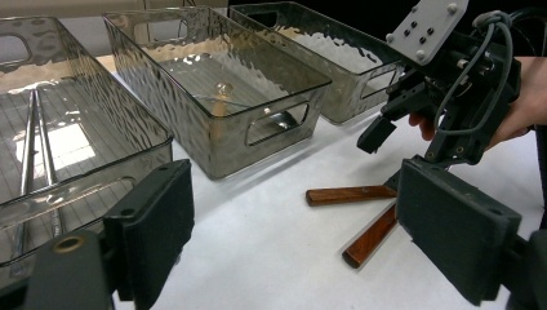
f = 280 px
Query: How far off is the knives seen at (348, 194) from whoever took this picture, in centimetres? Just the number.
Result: 27.6
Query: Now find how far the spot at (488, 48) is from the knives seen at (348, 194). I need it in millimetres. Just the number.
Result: 160
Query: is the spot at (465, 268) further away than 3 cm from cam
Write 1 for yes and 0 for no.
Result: 1
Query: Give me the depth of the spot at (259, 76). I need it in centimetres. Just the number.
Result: 39.8
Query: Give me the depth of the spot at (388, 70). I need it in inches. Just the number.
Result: 15.2
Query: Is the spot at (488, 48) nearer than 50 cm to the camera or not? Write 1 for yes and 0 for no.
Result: 1
